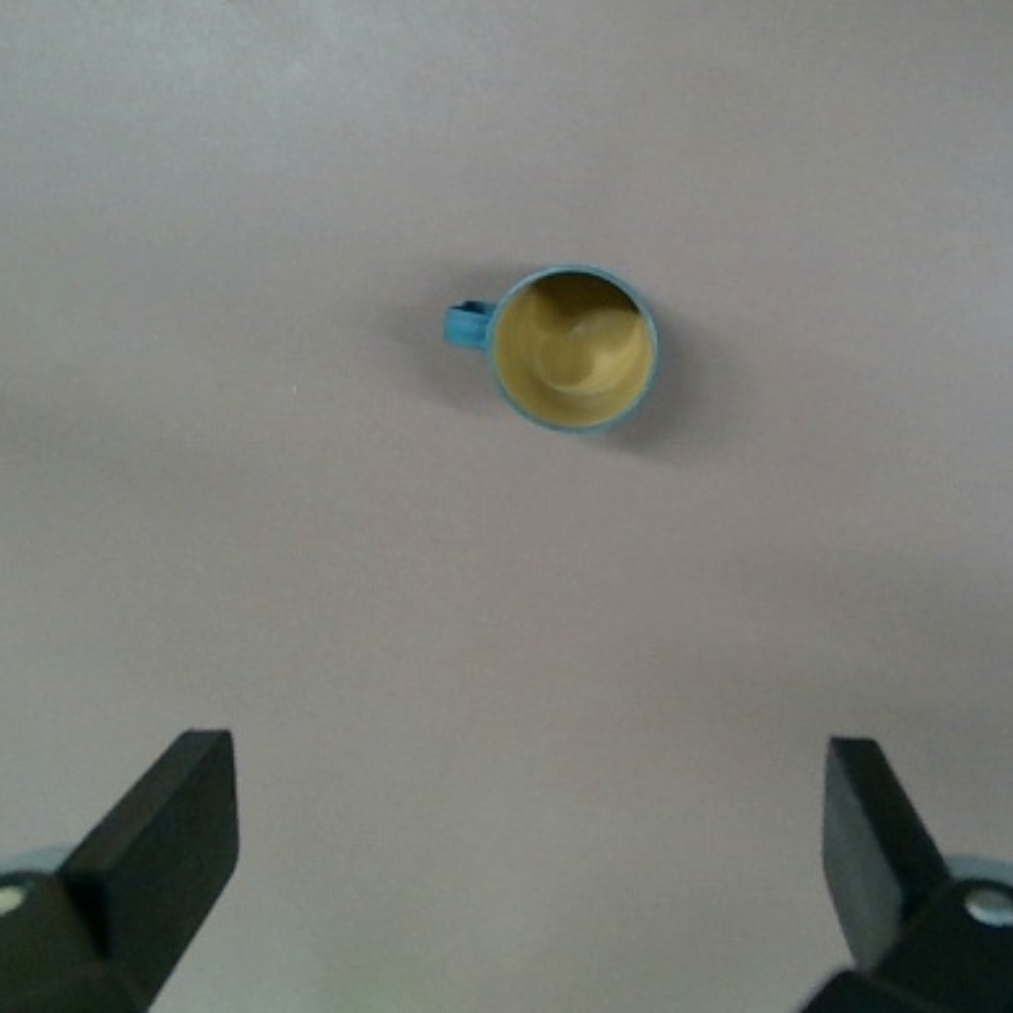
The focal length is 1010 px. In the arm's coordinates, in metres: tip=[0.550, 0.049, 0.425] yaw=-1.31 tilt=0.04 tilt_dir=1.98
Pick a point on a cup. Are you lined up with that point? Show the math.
Cup: at (567, 338)
Spot straight below the gripper: (604, 424)
Gap right in the picture ~ -0.022 m
Gap up in the picture ~ 0.040 m
Picture right, in the arm's axes = (cos(yaw), sin(yaw)) = (cos(-1.31), sin(-1.31)) = (0.258, -0.966)
Picture up, in the arm's axes = (-sin(yaw), cos(yaw)) = (0.966, 0.258)
Move = gap right * picture right + gap up * picture up = -0.022 * (0.258, -0.966) + 0.040 * (0.966, 0.258) = (0.033, 0.032) m
New position = tip + move = (0.550, 0.049) + (0.033, 0.032) = (0.583, 0.081) m
Distance to move = sqrt(0.033**2 + 0.032**2) = 0.046 m
Lined up (within 0.02 m)? 0.046 >= 0.02, so no
